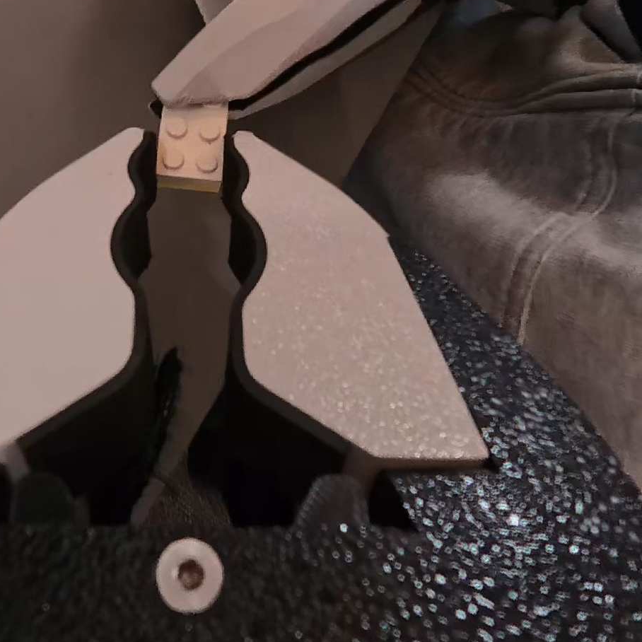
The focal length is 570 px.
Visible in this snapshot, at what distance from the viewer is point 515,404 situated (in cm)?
8.0

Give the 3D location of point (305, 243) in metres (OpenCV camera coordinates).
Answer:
(-0.003, -0.013, 0.095)

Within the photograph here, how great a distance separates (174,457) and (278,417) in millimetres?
105

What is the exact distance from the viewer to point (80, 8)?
146mm

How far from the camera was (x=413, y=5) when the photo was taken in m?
0.16

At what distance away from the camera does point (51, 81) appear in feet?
0.46

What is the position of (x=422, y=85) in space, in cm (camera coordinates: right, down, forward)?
(5.3, -12.7, 30.4)

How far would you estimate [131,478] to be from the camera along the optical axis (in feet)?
0.52

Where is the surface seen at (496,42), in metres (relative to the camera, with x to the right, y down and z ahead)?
(0.091, -0.147, 0.302)

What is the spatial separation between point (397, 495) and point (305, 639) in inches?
0.77

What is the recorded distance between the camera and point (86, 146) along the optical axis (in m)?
0.15

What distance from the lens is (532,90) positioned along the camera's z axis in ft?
0.93

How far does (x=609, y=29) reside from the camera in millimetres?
275

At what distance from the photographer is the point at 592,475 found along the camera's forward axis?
0.08m
